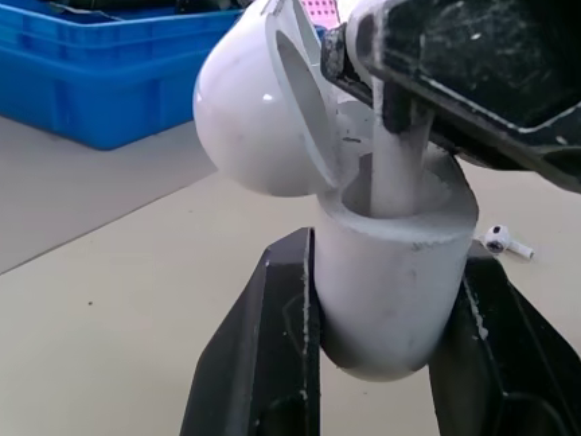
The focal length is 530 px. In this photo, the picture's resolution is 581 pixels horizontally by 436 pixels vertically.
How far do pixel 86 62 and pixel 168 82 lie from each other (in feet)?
0.218

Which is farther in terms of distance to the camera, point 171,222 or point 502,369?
point 171,222

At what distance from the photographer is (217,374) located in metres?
0.062

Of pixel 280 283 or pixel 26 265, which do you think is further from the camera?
pixel 26 265

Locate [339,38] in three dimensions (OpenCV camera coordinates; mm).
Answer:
(6, -21, 62)

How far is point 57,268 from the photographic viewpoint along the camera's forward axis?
252 millimetres

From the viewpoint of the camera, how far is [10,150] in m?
0.361

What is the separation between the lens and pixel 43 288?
23.9cm

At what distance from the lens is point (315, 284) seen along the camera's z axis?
0.235 feet

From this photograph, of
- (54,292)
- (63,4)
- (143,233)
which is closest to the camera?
(54,292)

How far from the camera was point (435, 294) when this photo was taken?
6.3 centimetres

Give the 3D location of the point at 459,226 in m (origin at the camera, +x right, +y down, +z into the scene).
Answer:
(0.019, 0.001, 0.060)

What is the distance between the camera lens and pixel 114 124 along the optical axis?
0.371 meters

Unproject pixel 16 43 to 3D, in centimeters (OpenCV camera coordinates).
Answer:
(-18.7, -11.9, 37.2)

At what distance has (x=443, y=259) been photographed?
6.0 centimetres

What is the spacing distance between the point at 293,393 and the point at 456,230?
25mm

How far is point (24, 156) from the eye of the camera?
1.165ft

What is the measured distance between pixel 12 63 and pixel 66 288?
0.206 meters

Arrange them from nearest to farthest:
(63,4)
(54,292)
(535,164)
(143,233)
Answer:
(535,164), (54,292), (143,233), (63,4)

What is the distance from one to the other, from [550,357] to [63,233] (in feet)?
0.869

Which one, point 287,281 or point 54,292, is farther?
point 54,292

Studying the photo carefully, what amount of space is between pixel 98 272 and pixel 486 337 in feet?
0.731

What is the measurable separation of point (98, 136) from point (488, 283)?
34.4 cm
